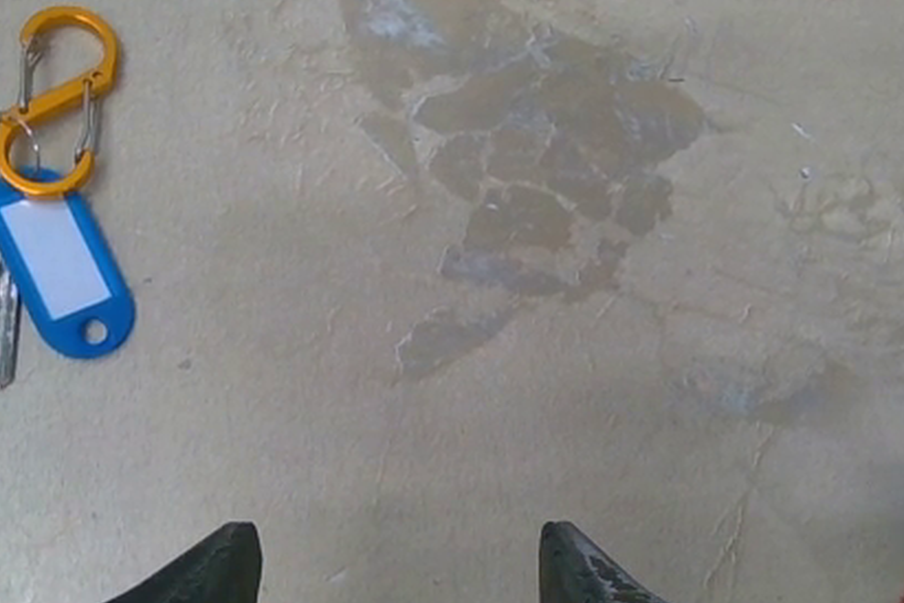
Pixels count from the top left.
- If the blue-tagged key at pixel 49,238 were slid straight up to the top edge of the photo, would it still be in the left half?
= yes
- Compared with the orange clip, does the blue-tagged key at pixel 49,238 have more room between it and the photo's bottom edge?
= no
